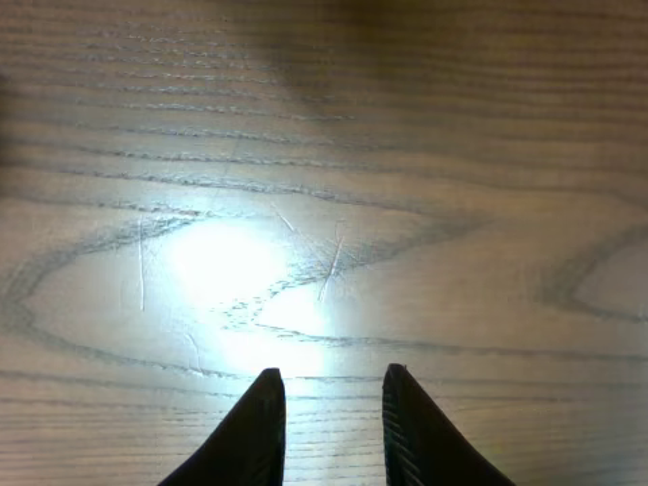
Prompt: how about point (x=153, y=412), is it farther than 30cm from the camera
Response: no

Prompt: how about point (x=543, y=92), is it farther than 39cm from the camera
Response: no

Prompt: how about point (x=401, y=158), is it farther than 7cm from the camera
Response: yes

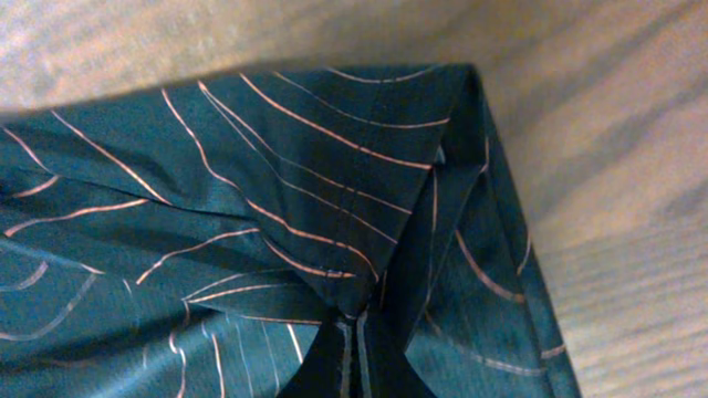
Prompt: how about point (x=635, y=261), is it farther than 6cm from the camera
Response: yes

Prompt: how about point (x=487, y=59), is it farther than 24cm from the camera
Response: no

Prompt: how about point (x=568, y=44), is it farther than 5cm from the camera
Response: yes

